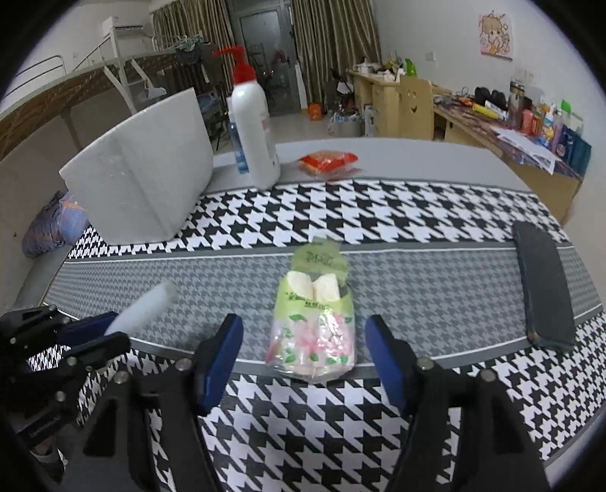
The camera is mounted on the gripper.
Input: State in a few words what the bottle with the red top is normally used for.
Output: Dispensing liquid by pump
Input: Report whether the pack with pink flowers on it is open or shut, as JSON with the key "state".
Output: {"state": "open"}
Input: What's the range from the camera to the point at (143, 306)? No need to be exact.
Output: approx. 0.12m
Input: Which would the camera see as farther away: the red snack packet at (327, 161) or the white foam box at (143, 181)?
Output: the red snack packet
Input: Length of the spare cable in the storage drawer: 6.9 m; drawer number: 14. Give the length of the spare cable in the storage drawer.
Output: 6.9 m
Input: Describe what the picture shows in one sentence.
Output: A robot gripper's view of a table with a black-and-white houndstooth cover holding a flowery pack, a white box, a pump bottle, a red packet and a dark flat object, with a bunk bed and a cluttered desk in the room behind.
